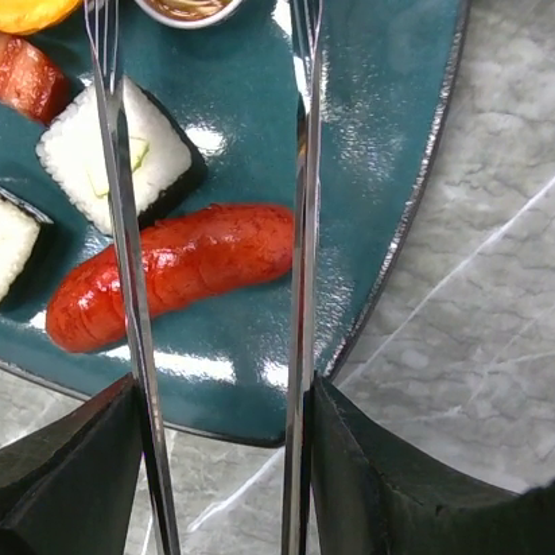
Distance from the jaw tips to the red sausage at (210, 252) along the approach axis?
a: 41 mm
b: 25 mm
Answer: a
If the jaws kept going straight ahead, would they pass within 24 mm of the teal plate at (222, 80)?
a: Yes
b: No
Answer: b
Tell me the sideways offset of the red sausage at (210, 252) relative to the end effector. I need it in millimetres.
Answer: 5 mm left
Still short of the teal plate after the jaws advance 200 mm straight ahead?
a: Yes
b: No
Answer: b
